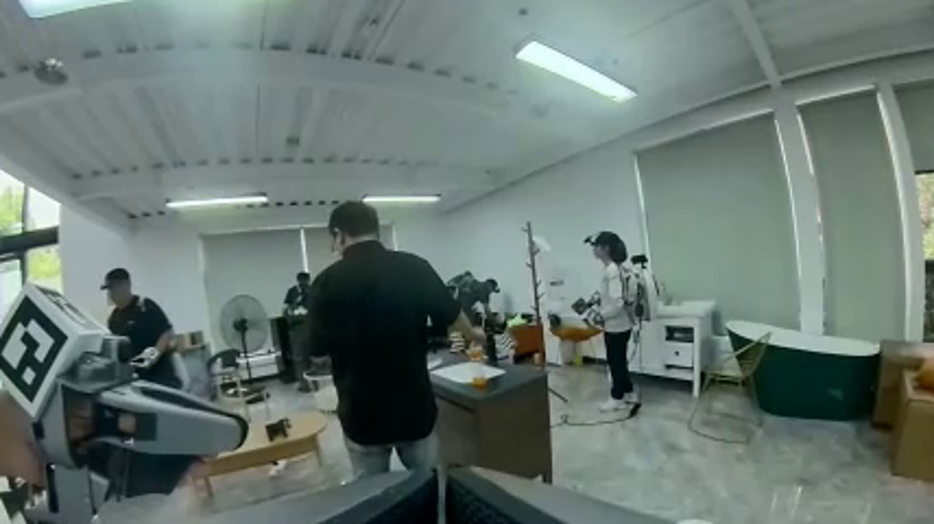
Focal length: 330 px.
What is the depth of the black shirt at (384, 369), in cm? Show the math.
Real span ~ 70.4 cm
Opposite edges: (384, 247), (384, 444)
Span in the image = 444 - 247 = 197 px
Distance = focal length * real span / span in the image = 330 * 70.4 / 197 = 117.9 cm
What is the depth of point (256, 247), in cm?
477.9
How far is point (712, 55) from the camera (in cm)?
195.8
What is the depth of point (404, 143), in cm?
348.7
